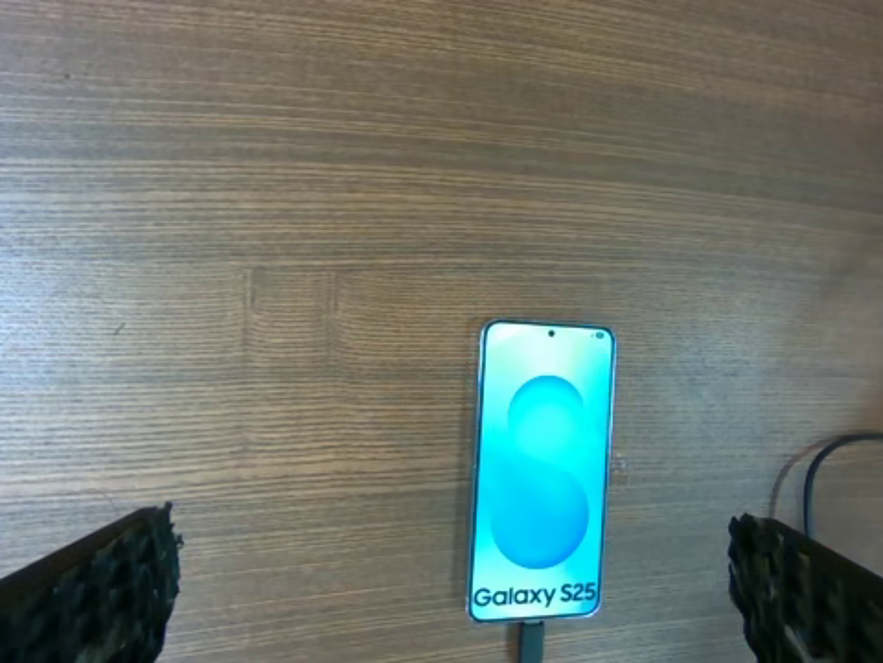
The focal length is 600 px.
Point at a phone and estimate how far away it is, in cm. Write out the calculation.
Pixel: (549, 361)
Edge pixels: (532, 618), (549, 324)
Size in the image = √((549 − 532)² + (618 − 324)²) = 294 px
Real size ≈ 14.4 cm
Depth = focal length × real size ÷ size in the image = 600 × 14.4 ÷ 294 = 29.4 cm
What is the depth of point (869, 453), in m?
0.360
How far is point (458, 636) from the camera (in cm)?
29.0
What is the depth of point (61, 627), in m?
0.070
